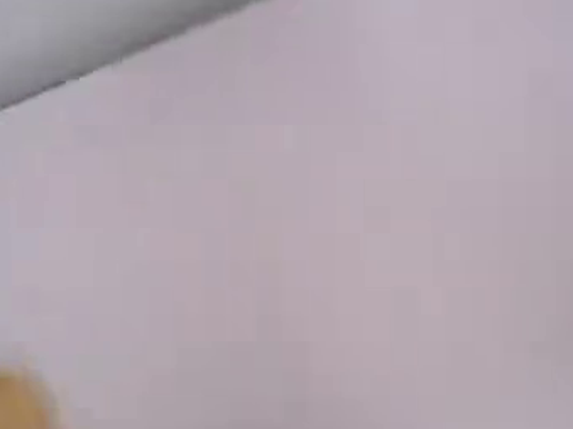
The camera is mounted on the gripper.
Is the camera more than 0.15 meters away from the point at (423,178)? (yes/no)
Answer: Yes
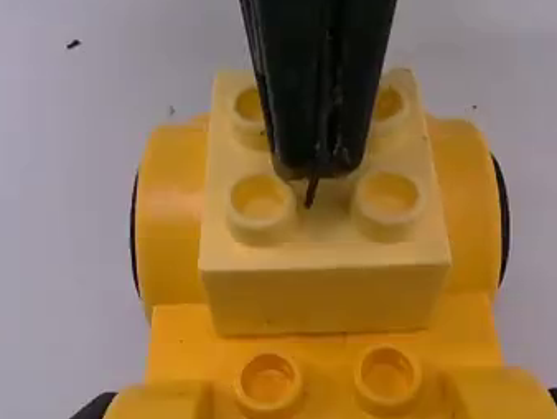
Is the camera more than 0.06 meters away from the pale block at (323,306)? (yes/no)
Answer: Yes
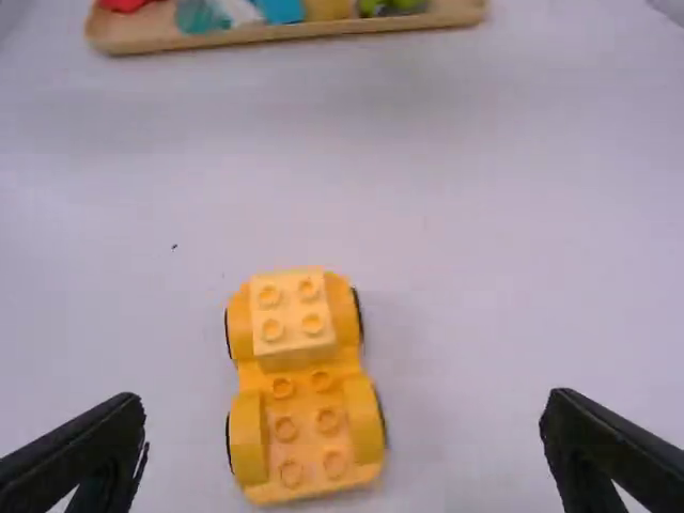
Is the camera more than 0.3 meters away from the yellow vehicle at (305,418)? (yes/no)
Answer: No
